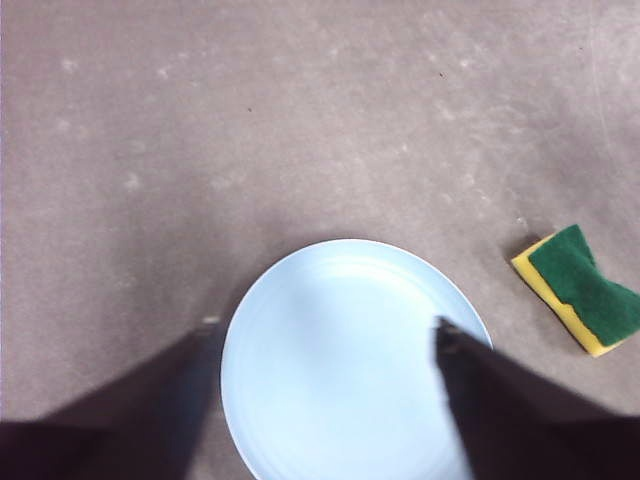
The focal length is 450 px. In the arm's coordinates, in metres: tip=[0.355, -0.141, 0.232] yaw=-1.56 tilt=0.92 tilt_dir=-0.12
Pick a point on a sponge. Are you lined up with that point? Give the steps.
Sponge: at (582, 301)
Going straight down, the gripper lands at: (274, 450)
Offset right in the image ~ 0.247 m
Offset up in the image ~ 0.117 m
Image right, in the arm's axes = (cos(yaw), sin(yaw)) = (cos(-1.56), sin(-1.56)) = (0.011, -1.000)
Image up, in the arm's axes = (-sin(yaw), cos(yaw)) = (1.000, 0.011)
Move = offset right * image right + offset up * image up = 0.247 * (0.011, -1.000) + 0.117 * (1.000, 0.011) = (0.120, -0.246) m
New position = tip + move = (0.355, -0.141) + (0.120, -0.246) = (0.475, -0.387) m
Length of the move = sqrt(0.120**2 + (-0.246)**2) = 0.274 m
Lined up (within 0.02 m)? 0.274 >= 0.02, so no
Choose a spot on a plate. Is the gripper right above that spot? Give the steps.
Plate: at (340, 361)
Going straight down, the gripper lands at: (274, 450)
Offset right in the image ~ 0.045 m
Offset up in the image ~ 0.062 m
Image right, in the arm's axes = (cos(yaw), sin(yaw)) = (cos(-1.56), sin(-1.56)) = (0.011, -1.000)
Image up, in the arm's axes = (-sin(yaw), cos(yaw)) = (1.000, 0.011)
Move = offset right * image right + offset up * image up = 0.045 * (0.011, -1.000) + 0.062 * (1.000, 0.011) = (0.062, -0.044) m
New position = tip + move = (0.355, -0.141) + (0.062, -0.044) = (0.417, -0.185) m
Length of the move = sqrt(0.062**2 + (-0.044)**2) = 0.076 m
Lined up (within 0.02 m)? 0.076 >= 0.02, so no
